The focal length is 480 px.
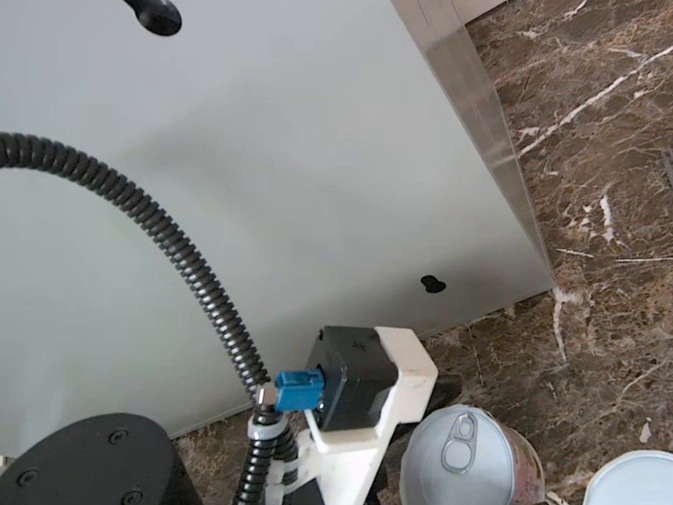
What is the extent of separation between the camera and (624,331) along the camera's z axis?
28.9 cm

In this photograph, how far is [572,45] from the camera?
0.431 metres

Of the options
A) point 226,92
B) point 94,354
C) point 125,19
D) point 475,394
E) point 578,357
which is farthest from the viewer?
point 94,354

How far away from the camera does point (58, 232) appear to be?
0.282 metres

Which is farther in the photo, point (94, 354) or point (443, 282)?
point (94, 354)

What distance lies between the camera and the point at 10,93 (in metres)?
0.219

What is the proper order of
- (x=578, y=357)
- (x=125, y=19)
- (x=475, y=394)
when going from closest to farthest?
(x=125, y=19)
(x=578, y=357)
(x=475, y=394)

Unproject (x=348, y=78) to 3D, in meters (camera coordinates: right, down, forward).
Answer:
(0.007, -0.067, 0.207)

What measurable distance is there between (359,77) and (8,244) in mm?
199

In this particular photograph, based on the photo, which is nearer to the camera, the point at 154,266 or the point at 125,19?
the point at 125,19

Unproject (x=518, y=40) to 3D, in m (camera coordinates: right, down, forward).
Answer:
(0.192, -0.208, 0.480)

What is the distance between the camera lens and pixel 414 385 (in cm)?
18.8

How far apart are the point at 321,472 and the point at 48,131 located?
0.176 metres

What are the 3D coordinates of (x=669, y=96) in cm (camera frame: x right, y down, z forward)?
(26.9, -12.0, 34.2)

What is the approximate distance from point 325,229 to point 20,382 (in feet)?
0.893

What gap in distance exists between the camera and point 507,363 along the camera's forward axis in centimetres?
33.4

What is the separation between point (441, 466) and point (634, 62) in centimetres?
35.5

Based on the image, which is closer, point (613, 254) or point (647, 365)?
point (647, 365)

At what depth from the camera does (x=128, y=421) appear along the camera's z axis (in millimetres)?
199

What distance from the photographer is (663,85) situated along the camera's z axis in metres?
0.350

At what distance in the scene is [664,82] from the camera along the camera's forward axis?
35.0 centimetres

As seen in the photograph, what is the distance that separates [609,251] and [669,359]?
86 millimetres

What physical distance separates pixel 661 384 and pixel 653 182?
0.147 m
